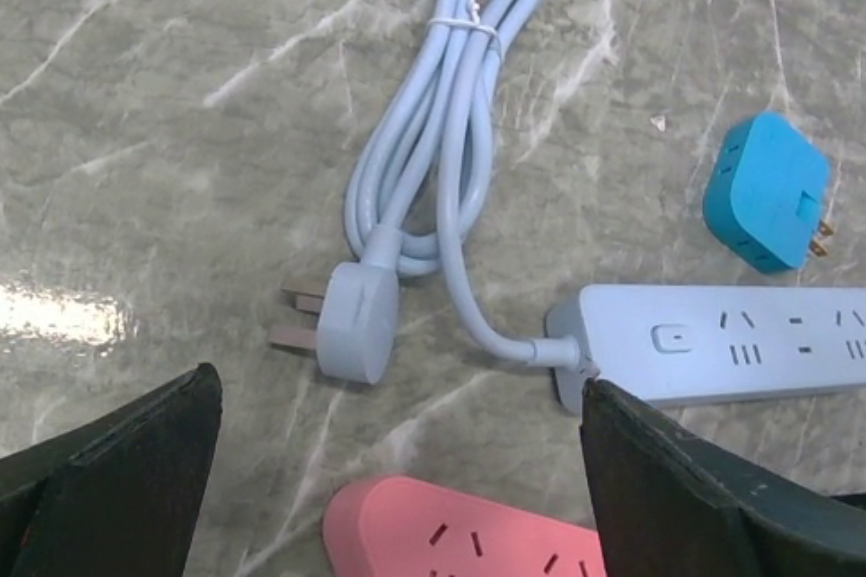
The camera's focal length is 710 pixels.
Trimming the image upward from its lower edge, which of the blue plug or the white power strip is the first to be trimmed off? the white power strip
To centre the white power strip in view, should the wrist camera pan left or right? right
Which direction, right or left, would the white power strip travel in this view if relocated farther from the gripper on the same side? right
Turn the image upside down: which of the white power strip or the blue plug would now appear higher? the white power strip
